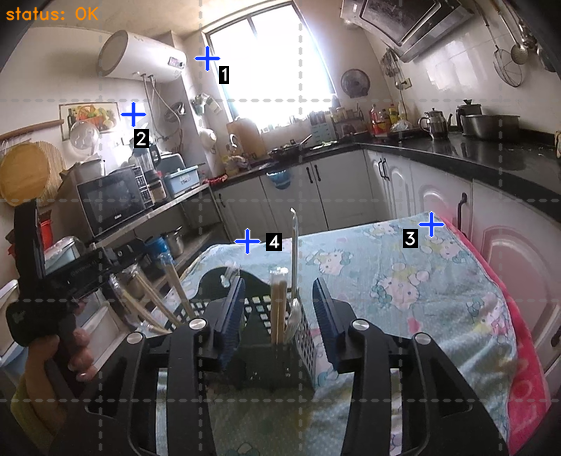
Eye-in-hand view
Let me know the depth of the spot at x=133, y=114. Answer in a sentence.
It's about 133cm away.

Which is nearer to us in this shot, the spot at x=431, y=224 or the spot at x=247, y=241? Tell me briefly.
Should be the spot at x=431, y=224.

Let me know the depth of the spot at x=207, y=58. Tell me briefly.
Roughly 174cm from the viewpoint.

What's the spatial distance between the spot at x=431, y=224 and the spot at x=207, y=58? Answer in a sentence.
My estimate is 260cm.

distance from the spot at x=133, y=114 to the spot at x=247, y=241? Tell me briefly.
156cm

